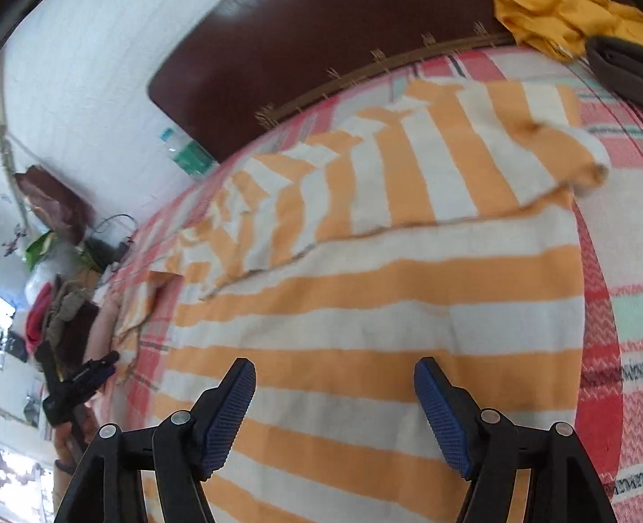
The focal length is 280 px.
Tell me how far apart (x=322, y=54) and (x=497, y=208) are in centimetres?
38.4

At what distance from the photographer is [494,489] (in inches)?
1.49

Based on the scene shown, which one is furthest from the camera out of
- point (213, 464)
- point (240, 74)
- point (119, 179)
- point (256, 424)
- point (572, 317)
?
point (119, 179)

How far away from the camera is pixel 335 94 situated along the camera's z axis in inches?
16.02

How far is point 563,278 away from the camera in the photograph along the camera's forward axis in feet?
0.313

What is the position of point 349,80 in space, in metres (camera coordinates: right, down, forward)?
(0.042, -0.298, 0.381)

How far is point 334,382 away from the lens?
147mm

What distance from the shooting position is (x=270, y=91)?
42.5cm

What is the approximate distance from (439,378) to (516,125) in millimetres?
195

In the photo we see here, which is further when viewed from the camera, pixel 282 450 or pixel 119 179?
pixel 119 179

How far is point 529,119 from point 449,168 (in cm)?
8.7

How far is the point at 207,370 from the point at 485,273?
0.744ft

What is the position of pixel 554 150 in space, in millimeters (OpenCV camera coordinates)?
(153, -80, 124)

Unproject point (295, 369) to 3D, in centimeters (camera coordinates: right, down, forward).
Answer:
(-1.7, 6.9, 16.8)

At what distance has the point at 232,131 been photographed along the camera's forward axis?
511 mm

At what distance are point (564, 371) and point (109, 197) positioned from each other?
45.23 inches

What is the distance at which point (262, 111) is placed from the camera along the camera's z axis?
0.463 meters

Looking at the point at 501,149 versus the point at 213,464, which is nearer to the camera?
the point at 213,464

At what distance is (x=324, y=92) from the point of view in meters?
0.412

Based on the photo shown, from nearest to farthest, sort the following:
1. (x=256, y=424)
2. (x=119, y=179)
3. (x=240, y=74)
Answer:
1. (x=256, y=424)
2. (x=240, y=74)
3. (x=119, y=179)

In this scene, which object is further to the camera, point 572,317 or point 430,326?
point 430,326

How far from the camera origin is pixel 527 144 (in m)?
0.141

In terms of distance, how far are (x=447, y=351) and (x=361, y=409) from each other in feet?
0.178
